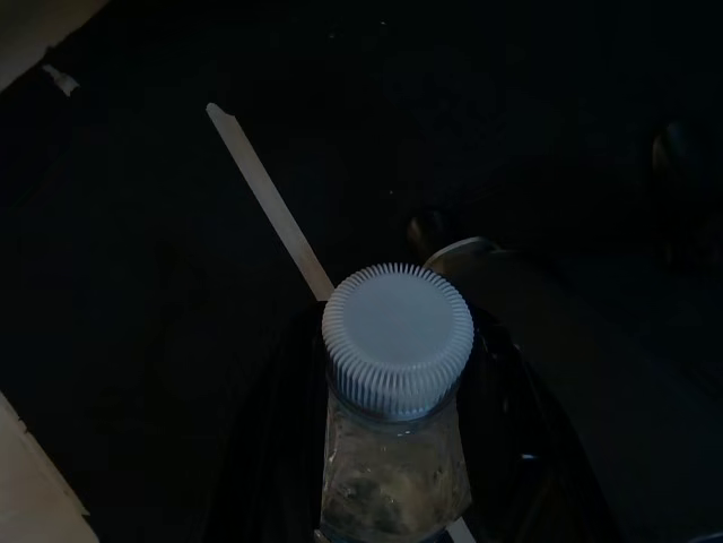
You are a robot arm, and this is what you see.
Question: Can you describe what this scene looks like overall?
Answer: It's a very dim view with a clear container closed by a pale screw-on lid near the lower middle. A thin light-coloured strip lies on the dark surface behind it, and some pale pieces show at the left edges. Much of the right side is lost in shadow.

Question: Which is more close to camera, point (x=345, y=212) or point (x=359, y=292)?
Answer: point (x=359, y=292)

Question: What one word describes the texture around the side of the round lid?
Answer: Ribbed

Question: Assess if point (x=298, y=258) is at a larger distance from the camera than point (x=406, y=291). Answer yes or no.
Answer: yes

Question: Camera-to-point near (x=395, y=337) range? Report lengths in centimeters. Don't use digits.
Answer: eight centimetres

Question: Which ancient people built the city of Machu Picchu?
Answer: The Inca

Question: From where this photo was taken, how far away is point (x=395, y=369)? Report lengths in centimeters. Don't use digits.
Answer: eight centimetres

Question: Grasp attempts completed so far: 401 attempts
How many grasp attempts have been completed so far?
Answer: 401 attempts

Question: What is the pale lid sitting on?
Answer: The pale lid is on top of a clear container.

